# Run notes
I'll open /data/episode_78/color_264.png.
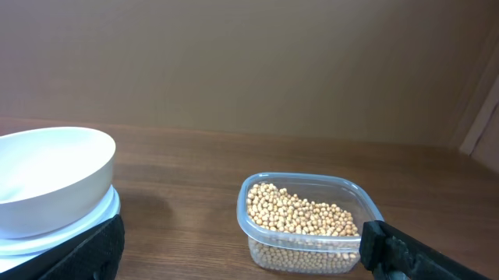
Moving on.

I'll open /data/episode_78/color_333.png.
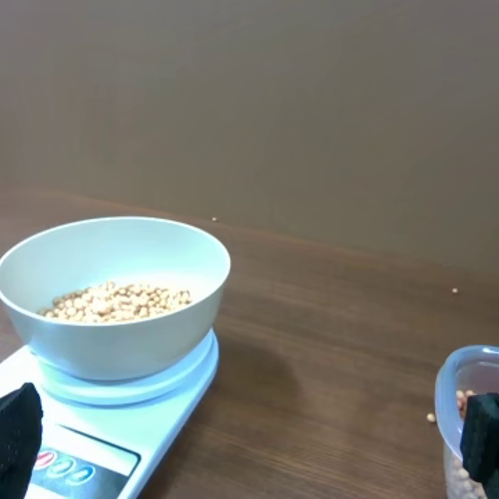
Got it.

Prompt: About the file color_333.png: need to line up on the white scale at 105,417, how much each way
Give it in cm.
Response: left 10.5cm, down 15.8cm

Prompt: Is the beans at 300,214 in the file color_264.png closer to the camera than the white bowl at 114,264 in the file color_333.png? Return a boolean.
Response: true

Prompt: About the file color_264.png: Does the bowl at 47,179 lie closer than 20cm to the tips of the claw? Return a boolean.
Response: false

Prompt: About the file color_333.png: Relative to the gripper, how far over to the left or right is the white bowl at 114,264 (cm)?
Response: left 13.5cm

